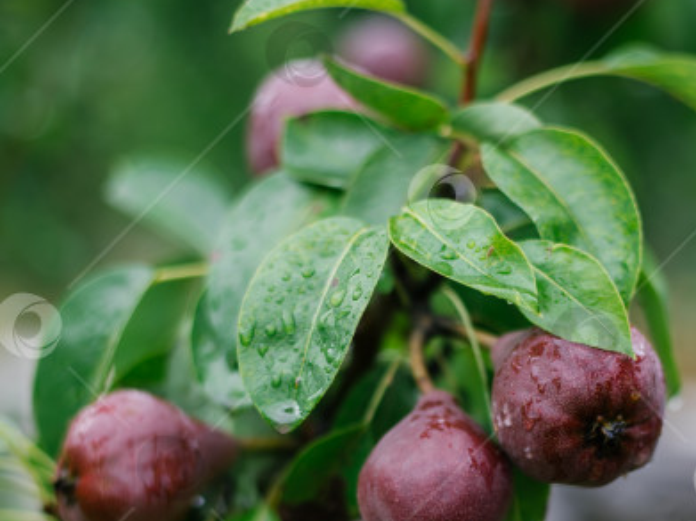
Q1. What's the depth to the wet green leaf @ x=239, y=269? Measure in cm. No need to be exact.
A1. 57 centimeters

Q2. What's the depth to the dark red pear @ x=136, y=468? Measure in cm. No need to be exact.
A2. 56 centimeters

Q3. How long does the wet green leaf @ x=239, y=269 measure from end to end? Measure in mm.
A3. 75 millimeters

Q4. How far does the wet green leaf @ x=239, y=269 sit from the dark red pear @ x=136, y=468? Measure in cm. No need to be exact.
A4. 7 centimeters

